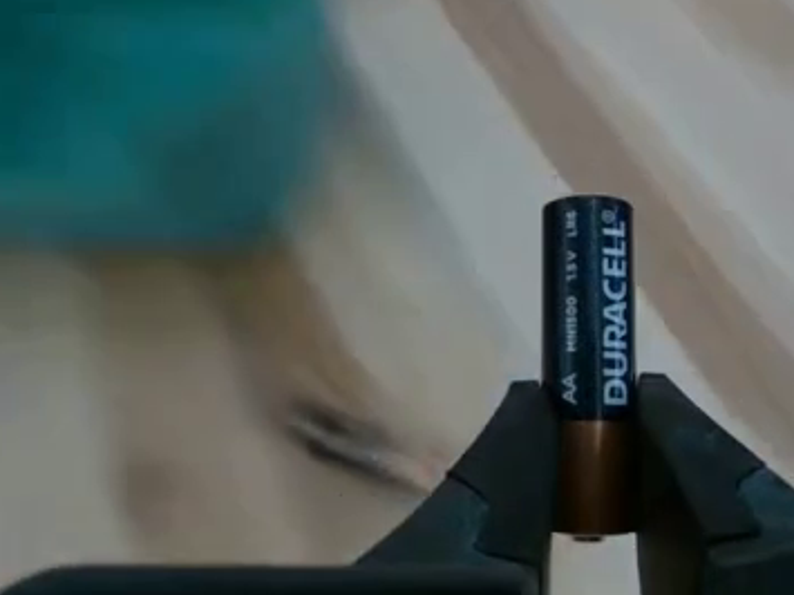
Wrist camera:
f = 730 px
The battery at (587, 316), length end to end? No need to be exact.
5 cm.
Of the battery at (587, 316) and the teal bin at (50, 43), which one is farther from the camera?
The teal bin.
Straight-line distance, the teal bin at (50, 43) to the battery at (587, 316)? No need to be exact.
33 cm.
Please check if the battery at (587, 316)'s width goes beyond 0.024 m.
No.
